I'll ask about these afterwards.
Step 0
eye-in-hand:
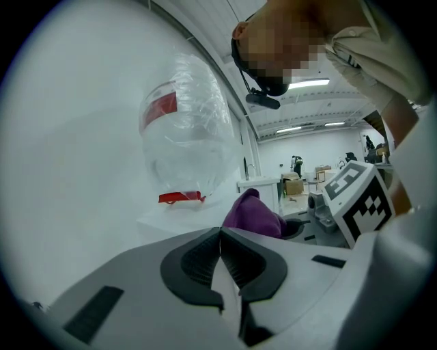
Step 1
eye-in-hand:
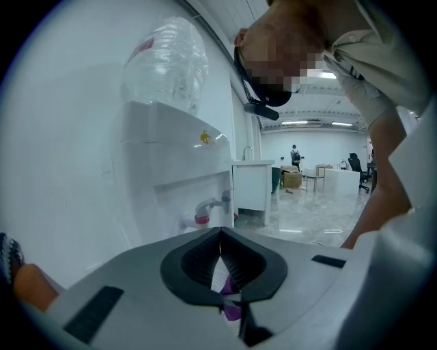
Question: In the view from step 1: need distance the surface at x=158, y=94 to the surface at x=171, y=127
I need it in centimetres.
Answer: 14

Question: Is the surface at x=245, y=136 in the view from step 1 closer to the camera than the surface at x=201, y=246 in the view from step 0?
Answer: No

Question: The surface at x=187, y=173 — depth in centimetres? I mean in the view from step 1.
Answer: 16

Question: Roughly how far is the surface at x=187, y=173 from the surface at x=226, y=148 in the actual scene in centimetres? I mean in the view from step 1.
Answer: 17

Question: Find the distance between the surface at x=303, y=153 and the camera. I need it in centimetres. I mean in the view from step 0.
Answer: 458

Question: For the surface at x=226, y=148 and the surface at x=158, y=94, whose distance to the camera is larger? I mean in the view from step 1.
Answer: surface at x=226, y=148

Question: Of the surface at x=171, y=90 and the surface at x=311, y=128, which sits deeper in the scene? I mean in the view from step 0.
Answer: surface at x=311, y=128

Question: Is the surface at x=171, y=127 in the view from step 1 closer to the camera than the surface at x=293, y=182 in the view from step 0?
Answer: Yes

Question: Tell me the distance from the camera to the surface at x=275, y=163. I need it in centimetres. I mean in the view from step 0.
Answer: 516

